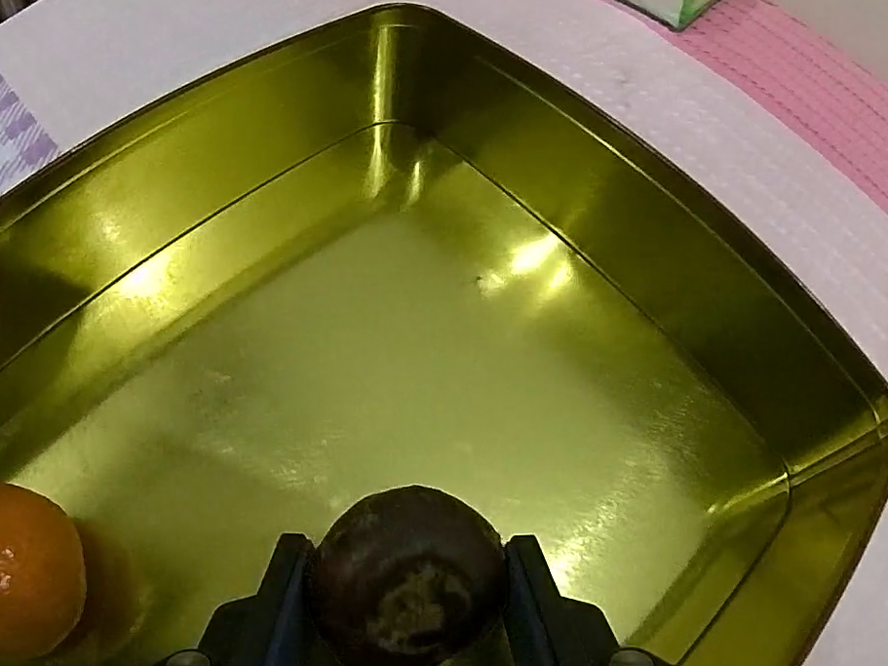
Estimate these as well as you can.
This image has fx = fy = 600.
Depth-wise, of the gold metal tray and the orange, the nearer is the orange.
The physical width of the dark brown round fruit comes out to thirty-seven millimetres.
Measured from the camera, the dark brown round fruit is one hundred three millimetres away.
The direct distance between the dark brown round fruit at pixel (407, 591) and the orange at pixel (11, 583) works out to seventy-eight millimetres.
